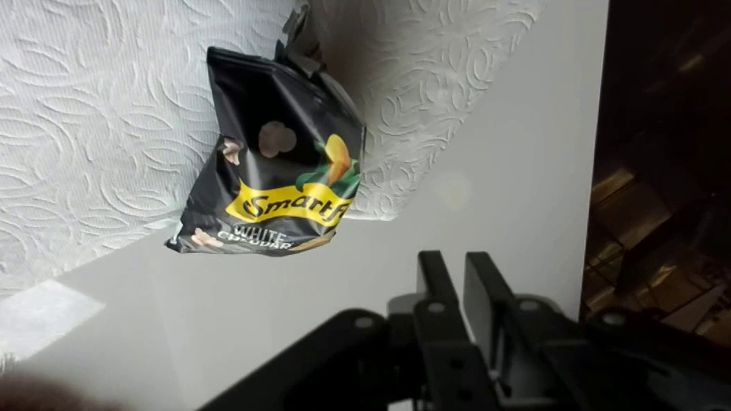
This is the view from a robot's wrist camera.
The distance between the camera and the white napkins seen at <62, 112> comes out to 25 cm.
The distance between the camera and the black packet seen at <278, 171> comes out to 23 cm.
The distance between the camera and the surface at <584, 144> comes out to 51 cm.
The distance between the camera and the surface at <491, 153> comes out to 45 cm.
